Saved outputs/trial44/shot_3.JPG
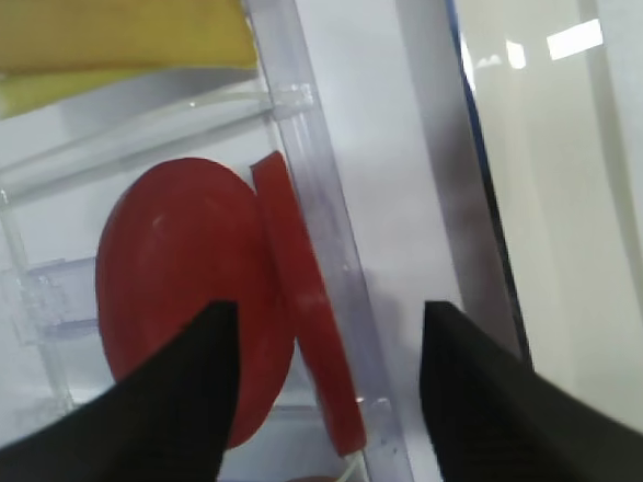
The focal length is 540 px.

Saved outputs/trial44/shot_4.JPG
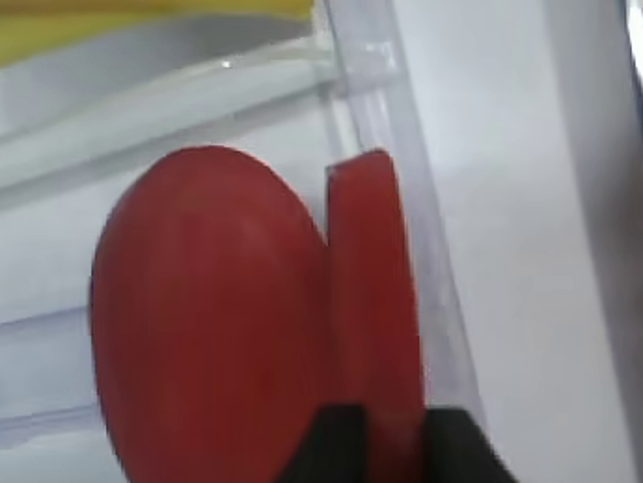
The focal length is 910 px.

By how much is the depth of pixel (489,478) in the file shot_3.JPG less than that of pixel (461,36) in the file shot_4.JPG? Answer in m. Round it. 0.12m
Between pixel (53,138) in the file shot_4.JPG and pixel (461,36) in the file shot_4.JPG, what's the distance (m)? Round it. roughly 0.12m
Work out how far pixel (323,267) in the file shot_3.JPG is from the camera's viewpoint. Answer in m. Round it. roughly 0.20m
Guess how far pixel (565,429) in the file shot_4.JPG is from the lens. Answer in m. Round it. roughly 0.21m
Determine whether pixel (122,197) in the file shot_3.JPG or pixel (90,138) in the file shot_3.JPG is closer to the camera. pixel (122,197) in the file shot_3.JPG
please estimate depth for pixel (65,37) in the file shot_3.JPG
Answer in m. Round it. roughly 0.13m
